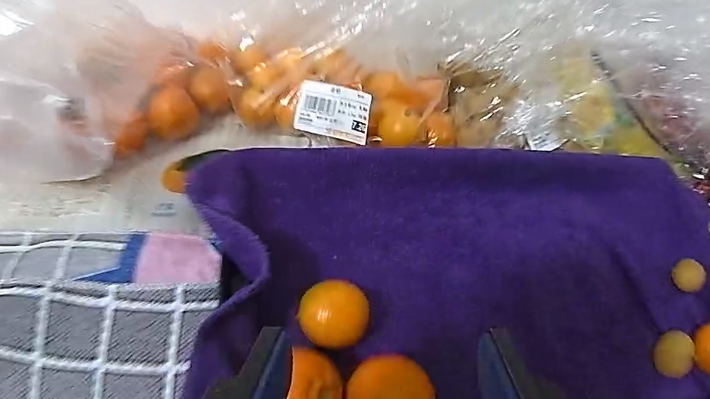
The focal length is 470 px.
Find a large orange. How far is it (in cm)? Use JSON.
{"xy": [335, 312], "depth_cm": 22.1}
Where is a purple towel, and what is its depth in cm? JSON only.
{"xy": [563, 250], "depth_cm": 29.9}
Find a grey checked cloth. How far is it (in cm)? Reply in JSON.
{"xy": [6, 356], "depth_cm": 19.0}
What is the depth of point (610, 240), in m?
0.308
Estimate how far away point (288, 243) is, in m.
0.270
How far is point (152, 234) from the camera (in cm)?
26.2
